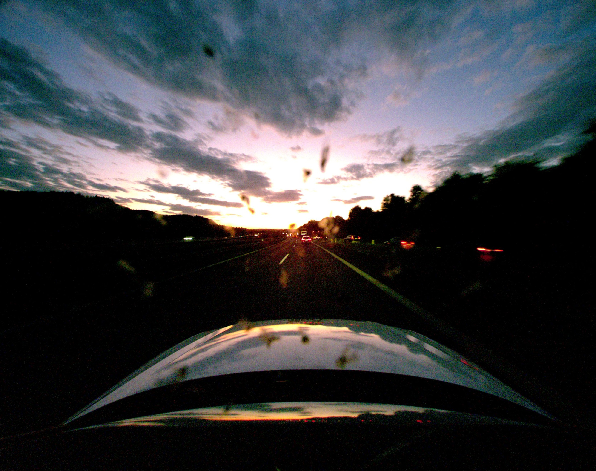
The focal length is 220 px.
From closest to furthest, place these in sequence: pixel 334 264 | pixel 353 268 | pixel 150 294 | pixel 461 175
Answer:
pixel 150 294 < pixel 353 268 < pixel 334 264 < pixel 461 175

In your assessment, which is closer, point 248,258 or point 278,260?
point 278,260

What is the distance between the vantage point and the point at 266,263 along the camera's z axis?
12.6 metres

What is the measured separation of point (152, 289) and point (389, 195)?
2092 inches

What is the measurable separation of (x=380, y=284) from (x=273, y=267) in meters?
5.57

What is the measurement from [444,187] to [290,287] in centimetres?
4007

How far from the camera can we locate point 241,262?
13250 mm

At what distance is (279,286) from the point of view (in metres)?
6.72

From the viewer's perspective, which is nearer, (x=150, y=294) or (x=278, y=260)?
(x=150, y=294)

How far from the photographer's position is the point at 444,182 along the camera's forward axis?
36211 mm

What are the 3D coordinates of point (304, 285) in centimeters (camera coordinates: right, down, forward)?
(7, 153, 668)

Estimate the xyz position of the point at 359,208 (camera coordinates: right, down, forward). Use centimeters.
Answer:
(1808, -810, 7015)

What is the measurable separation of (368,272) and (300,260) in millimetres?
5677

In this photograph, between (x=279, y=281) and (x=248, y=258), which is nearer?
(x=279, y=281)

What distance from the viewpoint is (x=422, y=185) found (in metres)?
42.5

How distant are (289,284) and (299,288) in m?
0.54

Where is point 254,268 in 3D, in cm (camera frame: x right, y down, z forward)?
(-226, 160, 1056)

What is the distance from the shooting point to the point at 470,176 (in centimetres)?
3787

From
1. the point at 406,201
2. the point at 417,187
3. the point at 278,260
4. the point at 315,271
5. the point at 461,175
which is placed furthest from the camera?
the point at 406,201

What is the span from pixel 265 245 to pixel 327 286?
90.7ft

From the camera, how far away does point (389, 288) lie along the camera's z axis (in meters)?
6.19

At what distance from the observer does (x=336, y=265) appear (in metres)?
11.3

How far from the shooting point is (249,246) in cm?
2624
